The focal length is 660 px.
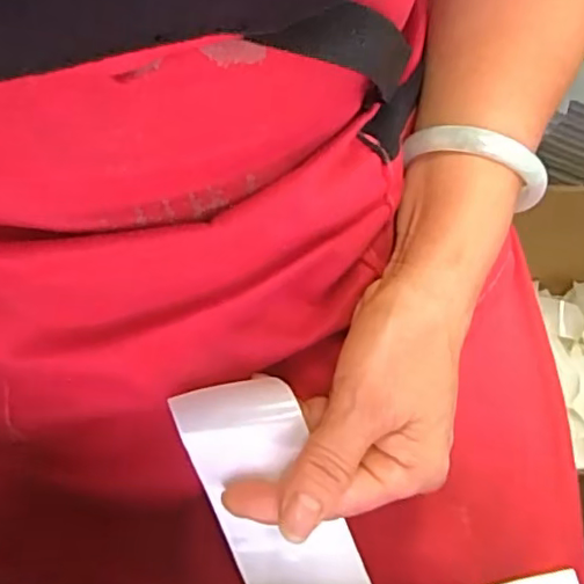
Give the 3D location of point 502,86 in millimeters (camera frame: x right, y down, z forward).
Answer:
(96, -96, 303)

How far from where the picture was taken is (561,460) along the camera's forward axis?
36.6 centimetres

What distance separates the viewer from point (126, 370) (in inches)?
11.12

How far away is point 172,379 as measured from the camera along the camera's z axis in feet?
0.970

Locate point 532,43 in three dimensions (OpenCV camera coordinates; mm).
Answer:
(110, -116, 302)

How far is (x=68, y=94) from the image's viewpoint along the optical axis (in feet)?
0.647

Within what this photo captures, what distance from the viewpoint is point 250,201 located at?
0.254m

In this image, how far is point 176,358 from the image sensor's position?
0.292 meters

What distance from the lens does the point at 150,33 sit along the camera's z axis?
18.3 cm

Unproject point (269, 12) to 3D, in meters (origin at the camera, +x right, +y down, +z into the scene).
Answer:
(-0.008, -0.088, 0.199)

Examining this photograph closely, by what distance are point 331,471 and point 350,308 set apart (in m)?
0.084

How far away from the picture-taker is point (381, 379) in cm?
26.5

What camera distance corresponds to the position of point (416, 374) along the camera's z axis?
0.270 m

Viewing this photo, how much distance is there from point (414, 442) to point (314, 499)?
0.150 ft
